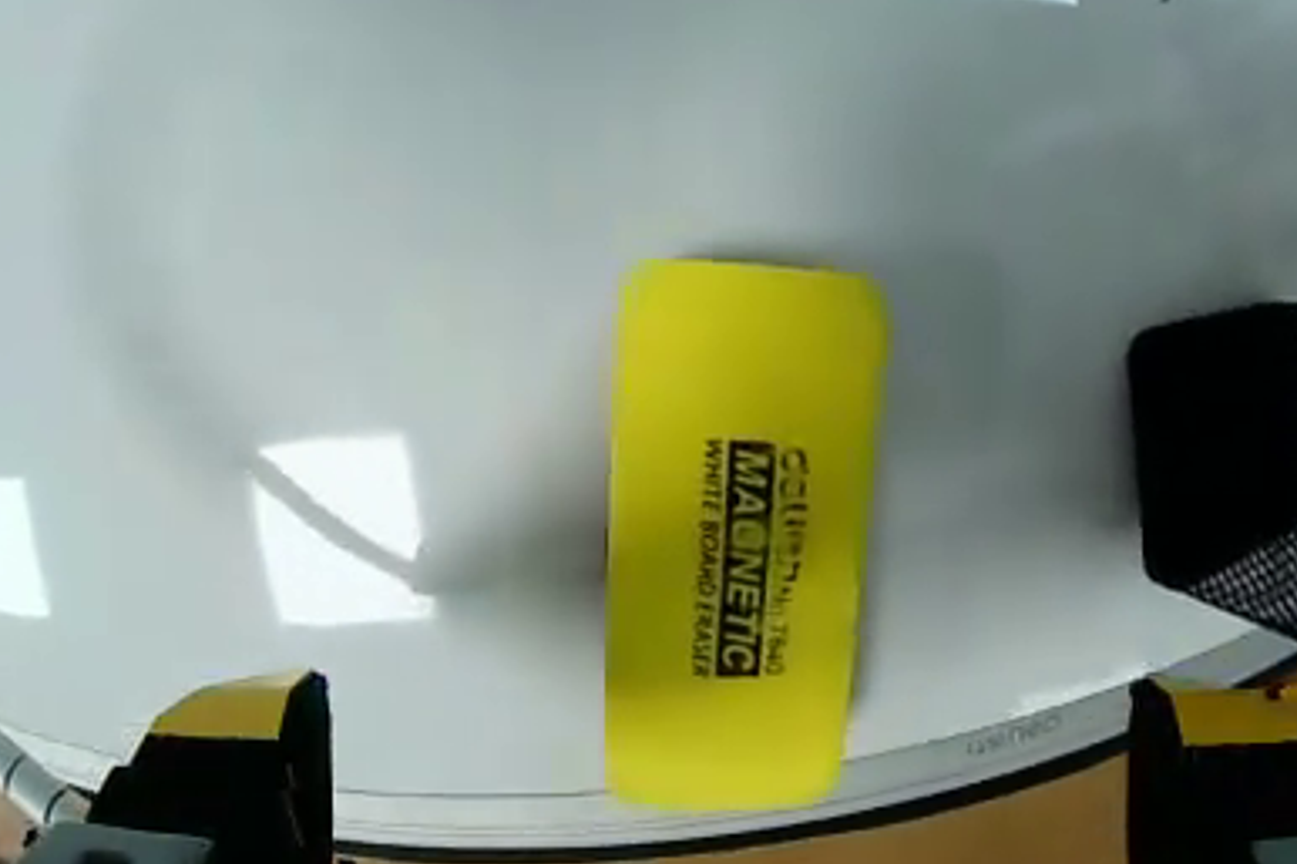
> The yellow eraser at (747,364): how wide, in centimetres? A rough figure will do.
5 cm.
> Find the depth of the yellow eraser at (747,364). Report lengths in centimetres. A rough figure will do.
13 cm.
